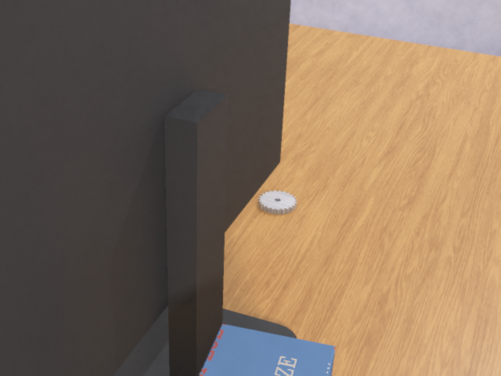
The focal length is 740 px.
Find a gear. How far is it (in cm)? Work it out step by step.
Location: (277, 202)
Opposite edges: (258, 202), (296, 202)
Size in the image = 296 − 258 = 38 px
True size ≈ 4.9 cm
Depth = focal length × true size / size in the image = 740 × 4.9 / 38 = 95.4 cm
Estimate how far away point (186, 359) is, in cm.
61.3
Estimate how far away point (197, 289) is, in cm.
57.5
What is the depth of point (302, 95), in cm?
128.8
